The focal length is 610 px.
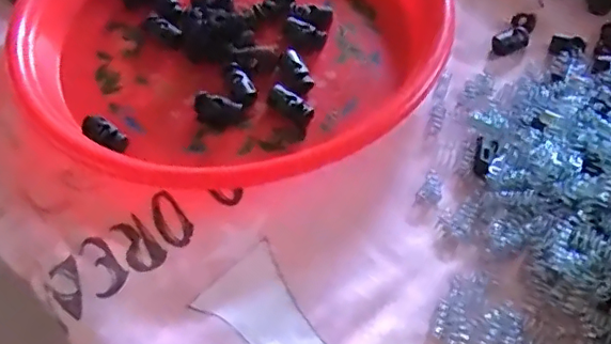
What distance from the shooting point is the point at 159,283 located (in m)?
0.281

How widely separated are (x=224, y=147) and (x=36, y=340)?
1.936ft

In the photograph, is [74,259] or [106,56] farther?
[106,56]

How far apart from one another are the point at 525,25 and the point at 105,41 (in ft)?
0.851

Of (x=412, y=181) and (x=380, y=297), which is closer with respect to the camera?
(x=380, y=297)

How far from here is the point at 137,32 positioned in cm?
37.3

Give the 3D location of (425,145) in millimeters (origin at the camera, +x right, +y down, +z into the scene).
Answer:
(64, -14, 325)

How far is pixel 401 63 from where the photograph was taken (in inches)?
14.12

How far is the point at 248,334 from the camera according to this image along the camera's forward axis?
0.873 ft

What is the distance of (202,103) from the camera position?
333 mm

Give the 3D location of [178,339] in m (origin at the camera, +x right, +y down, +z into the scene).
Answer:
(-0.055, 0.073, 0.263)

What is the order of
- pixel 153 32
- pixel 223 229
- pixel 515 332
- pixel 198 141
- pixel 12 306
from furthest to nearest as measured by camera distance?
pixel 12 306, pixel 153 32, pixel 198 141, pixel 223 229, pixel 515 332

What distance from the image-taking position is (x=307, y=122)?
1.089 feet

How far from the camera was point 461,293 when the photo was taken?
0.272 metres

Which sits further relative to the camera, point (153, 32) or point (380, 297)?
point (153, 32)

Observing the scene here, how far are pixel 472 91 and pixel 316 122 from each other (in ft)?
0.301

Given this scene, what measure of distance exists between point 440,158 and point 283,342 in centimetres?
12.9

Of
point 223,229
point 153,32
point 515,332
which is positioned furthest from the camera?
point 153,32

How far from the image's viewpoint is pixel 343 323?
0.878 ft

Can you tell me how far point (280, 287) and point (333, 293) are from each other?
0.025 m

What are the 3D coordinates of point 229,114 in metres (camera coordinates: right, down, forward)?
(-0.042, -0.031, 0.333)

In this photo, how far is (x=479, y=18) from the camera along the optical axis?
38.2 centimetres

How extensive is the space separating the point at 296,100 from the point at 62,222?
0.450 ft
